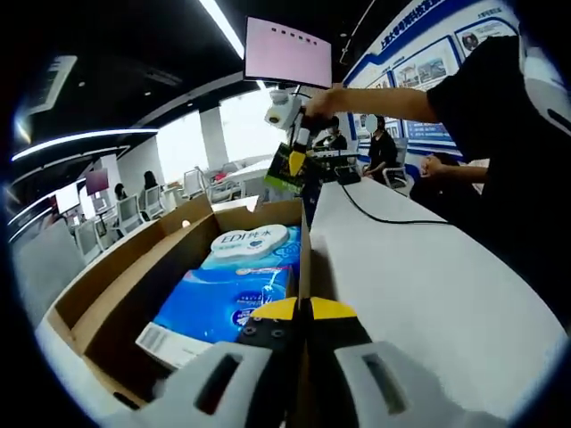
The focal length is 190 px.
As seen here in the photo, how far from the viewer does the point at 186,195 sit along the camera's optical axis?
374.8 centimetres

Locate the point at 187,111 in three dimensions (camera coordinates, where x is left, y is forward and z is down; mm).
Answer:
(3079, 4021, -2980)

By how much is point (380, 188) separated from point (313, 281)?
1.500ft

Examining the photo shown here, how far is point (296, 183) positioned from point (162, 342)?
0.34 meters

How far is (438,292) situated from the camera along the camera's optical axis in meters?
0.16

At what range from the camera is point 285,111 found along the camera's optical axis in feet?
1.12

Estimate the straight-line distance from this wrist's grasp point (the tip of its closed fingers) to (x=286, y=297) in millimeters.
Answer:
25

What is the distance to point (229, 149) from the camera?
14.551 ft

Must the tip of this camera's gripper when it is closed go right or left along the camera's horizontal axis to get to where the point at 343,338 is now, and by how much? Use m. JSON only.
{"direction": "right", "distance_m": 0.022}

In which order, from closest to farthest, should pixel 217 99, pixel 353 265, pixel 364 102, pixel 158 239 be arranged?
pixel 353 265
pixel 158 239
pixel 364 102
pixel 217 99

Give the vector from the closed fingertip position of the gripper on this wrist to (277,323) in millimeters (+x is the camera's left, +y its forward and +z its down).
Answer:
(7, -44, 1)

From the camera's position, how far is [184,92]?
310.5 cm

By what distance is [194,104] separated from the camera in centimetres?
394.4

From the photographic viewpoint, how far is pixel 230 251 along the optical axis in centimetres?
21.8

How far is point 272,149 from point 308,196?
443.6 centimetres

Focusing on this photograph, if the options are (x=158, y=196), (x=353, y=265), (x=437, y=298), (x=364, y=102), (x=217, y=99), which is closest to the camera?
(x=437, y=298)

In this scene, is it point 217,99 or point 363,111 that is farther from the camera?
point 217,99

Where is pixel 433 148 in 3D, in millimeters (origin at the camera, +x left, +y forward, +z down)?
(-1615, 1702, -814)

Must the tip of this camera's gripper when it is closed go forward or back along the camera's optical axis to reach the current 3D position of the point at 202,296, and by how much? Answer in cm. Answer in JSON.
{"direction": "forward", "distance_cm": 2.3}

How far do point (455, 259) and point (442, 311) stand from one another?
10.5 centimetres

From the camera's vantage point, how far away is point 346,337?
66 mm

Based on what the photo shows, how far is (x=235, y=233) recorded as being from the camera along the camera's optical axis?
10.42 inches

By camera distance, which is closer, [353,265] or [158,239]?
[353,265]

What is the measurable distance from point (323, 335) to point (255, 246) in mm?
164

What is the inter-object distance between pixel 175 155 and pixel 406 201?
5807mm

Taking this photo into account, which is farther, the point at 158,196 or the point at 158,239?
the point at 158,196

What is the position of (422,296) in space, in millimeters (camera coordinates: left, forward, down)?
(-142, 165, 90)
